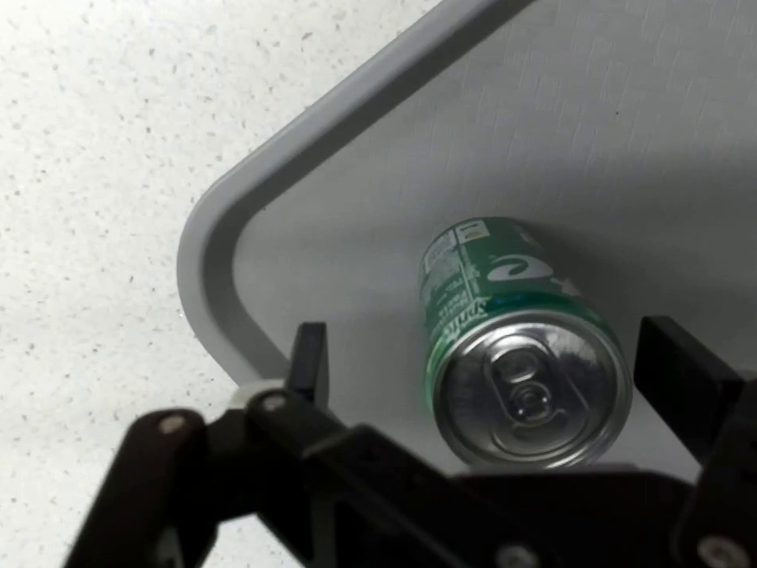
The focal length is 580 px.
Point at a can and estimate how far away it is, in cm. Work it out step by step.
Position in the image: (528, 379)
Endpoints: (428, 346), (615, 338)
Apparent size = √((615 − 428)² + (346 − 338)²) = 187 px
Physical size ≈ 5.0 cm
Depth = focal length × physical size / apparent size = 580 × 5.0 / 187 = 15.5 cm
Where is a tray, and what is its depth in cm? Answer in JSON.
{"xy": [650, 125], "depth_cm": 23.2}
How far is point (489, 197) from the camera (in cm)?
24.5
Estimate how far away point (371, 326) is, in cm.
26.6
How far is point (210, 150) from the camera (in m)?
0.246
